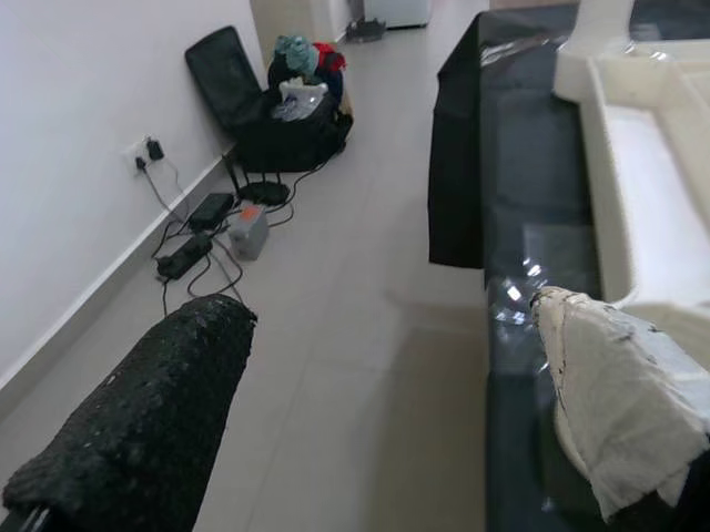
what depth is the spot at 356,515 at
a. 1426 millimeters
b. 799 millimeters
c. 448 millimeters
b
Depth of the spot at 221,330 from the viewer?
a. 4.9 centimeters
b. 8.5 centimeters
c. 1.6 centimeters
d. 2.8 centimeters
b
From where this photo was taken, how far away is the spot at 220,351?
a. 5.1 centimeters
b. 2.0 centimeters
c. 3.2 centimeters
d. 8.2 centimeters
d
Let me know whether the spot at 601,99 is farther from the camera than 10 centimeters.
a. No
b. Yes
b
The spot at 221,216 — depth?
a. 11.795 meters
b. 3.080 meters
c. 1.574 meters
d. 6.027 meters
c
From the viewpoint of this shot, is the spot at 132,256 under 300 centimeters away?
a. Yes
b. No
a
